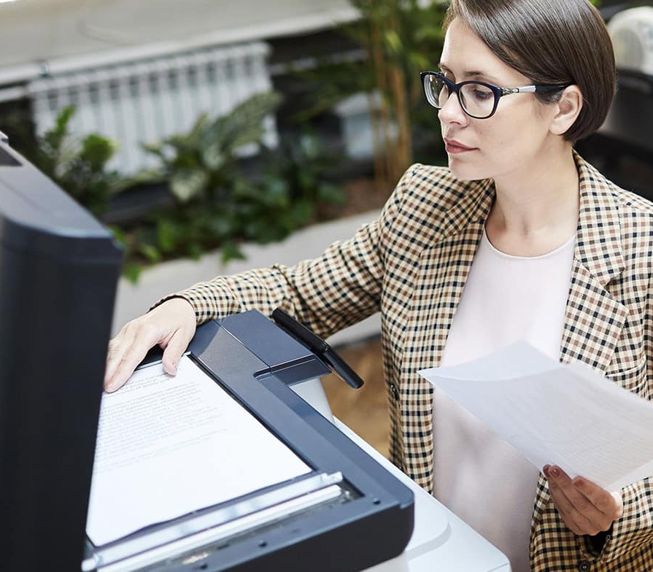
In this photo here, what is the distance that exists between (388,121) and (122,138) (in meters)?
1.14

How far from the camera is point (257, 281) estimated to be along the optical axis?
1328 mm

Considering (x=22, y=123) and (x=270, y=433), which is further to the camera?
(x=22, y=123)

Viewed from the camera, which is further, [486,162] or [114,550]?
[486,162]

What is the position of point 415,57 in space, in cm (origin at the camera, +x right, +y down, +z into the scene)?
(31, -81, 347)

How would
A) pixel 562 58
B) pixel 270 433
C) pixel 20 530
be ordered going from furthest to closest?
pixel 562 58, pixel 270 433, pixel 20 530

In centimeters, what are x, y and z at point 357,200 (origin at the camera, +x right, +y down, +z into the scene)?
(13, -35, 407)

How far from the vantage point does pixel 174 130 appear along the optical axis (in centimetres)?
429

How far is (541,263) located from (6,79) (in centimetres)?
311

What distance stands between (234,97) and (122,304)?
129 cm

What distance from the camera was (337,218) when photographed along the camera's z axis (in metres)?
3.89

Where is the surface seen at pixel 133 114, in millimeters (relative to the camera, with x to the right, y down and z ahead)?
(-816, -723, 4167)

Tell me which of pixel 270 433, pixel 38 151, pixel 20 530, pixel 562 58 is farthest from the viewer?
pixel 38 151

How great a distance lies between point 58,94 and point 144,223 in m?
0.63

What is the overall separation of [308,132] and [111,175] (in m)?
0.89

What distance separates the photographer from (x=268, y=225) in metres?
3.72

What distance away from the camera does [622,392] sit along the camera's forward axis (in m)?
0.84

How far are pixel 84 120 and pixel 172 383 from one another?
10.8 ft

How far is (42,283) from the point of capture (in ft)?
1.99

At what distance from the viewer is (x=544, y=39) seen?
3.69 ft

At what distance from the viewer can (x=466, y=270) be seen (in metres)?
1.28

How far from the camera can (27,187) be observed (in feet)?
2.15

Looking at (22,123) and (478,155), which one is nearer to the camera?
(478,155)
